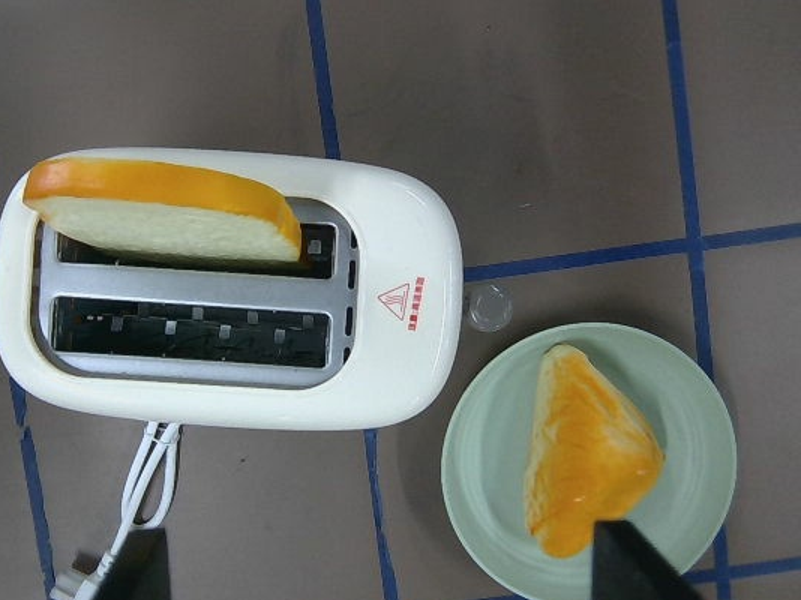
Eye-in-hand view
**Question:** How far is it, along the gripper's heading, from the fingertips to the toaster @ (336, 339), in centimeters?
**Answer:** 16.8 centimeters

